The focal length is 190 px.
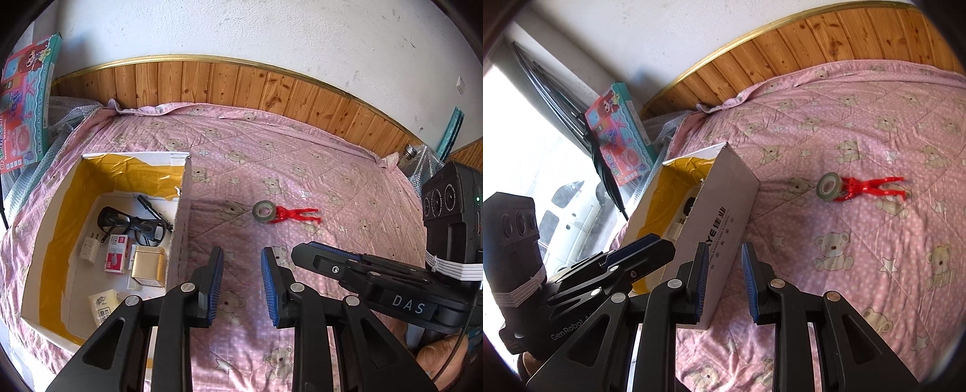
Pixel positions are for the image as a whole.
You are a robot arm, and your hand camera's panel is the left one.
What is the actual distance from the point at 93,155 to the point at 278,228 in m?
0.39

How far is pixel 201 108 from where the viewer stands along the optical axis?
22.62 inches

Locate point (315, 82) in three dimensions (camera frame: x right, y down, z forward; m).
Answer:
(0.250, -0.412, 0.494)

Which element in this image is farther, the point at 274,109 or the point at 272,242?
the point at 274,109

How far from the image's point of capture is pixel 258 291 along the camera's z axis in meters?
0.28

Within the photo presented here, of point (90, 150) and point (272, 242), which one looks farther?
point (90, 150)

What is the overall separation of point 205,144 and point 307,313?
19.61 inches

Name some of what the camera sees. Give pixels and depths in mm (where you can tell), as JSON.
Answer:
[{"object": "cardboard box", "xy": [181, 228]}, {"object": "tape roll", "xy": [264, 211], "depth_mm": 388}]

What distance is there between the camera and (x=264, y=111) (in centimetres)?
59.5

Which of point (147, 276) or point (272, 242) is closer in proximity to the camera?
point (147, 276)

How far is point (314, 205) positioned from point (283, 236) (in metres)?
0.13

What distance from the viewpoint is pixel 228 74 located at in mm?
493

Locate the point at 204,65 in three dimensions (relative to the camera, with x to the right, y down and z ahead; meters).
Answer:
(-0.118, -0.444, 0.464)

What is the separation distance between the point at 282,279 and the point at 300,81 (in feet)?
2.07

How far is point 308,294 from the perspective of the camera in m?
0.07

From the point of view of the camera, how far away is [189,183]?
288 mm

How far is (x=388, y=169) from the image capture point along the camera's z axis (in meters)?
0.66

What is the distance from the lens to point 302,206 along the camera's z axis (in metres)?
0.42
